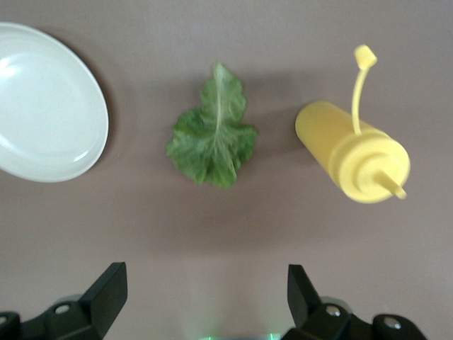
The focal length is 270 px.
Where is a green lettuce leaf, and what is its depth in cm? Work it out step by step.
Pixel: (212, 142)
Opposite edges: (187, 176), (244, 96)
Span in pixels = √((244 − 187)² + (176 − 96)²) = 98 px
Real span ≈ 14.1 cm
Depth = focal length × real span ÷ span in pixels = 270 × 14.1 ÷ 98 = 38.8 cm
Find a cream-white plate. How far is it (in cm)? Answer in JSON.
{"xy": [42, 106], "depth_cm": 36.4}
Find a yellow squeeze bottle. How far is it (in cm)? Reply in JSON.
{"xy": [354, 156], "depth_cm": 23.2}
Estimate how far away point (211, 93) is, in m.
0.351
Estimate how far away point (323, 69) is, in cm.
35.5
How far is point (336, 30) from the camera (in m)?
0.336
